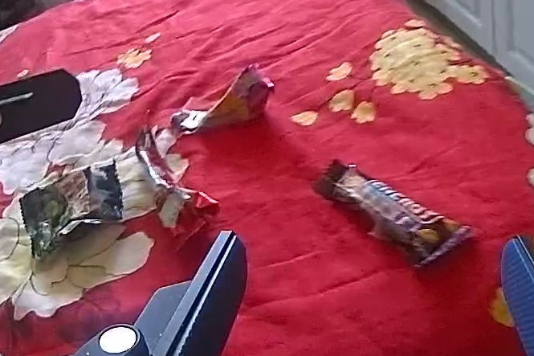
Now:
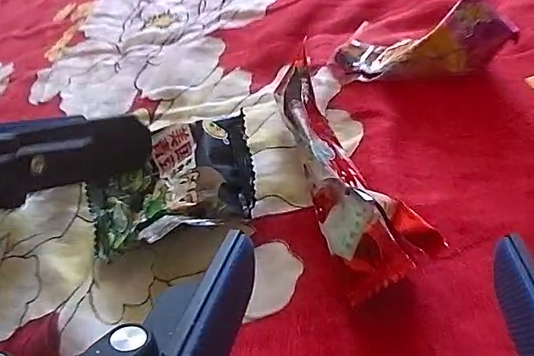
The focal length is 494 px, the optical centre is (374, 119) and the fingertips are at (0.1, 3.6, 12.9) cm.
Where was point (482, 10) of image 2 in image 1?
[252, 76]
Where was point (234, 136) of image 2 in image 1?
[110, 175]
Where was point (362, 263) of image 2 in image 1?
[180, 228]
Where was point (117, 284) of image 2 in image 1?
[47, 271]
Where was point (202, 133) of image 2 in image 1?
[91, 174]
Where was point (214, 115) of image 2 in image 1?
[100, 169]
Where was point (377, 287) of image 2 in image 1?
[186, 237]
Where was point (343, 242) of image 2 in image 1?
[170, 219]
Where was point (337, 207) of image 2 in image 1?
[167, 201]
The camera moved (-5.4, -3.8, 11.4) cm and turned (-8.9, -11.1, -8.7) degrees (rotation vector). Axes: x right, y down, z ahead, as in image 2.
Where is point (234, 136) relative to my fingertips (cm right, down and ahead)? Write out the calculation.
Same point in image 1: (110, 175)
Lens distortion: noticeable, but triangulation still works here
With the camera's turn undone = (110, 175) rotated by (8.9, 11.1, 8.7) degrees = (223, 66)
Disparity in y = 66 - 136 = -70 px
Pixels from centre = 66 - 119 = -53 px
Depth = (focal length * move down - pixels from centre * move ahead) / disparity = (494 * (-3.8) - (-53) * 11.4) / (-70) = (-1877.2 - (-604.2)) / (-70) = -1273 / (-70) = 18.2 cm
Right of the camera: about -5.4 cm
Down from the camera: about 0.6 cm
Offset = (right, down, depth) - fingertips = (-5.4, 0.6, 18.2) - (0.1, 3.6, 12.9) = (-5.5, -3.0, 5.3) cm
Would the fingertips close on that exact spot? no
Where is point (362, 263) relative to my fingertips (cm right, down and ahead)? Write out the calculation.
Same point in image 1: (180, 228)
Lens distortion: noticeable, but triangulation still works here
With the camera's turn undone = (180, 228) rotated by (8.9, 11.1, 8.7) degrees = (279, 125)
Disparity in y = 125 - 263 = -138 px
Pixels from centre = 125 - 119 = 6 px
Depth = (focal length * move down - pixels from centre * move ahead) / disparity = (494 * (-3.8) - 6 * 11.4) / (-138) = (-1877.2 - 68.4) / (-138) = -1945.6 / (-138) = 14.1 cm
Right of the camera = (x - centre x) * depth / focal length = (362 - 374) * 14.1 / 494 = -0.3 cm
Down from the camera = (y - centre y) * depth / focal length = (263 - 119) * 14.1 / 494 = 4.1 cm
Offset = (right, down, depth) - fingertips = (-0.3, 4.1, 14.1) - (0.1, 3.6, 12.9) = (-0.4, 0.5, 1.2) cm
Would the fingertips close on that exact spot? maybe
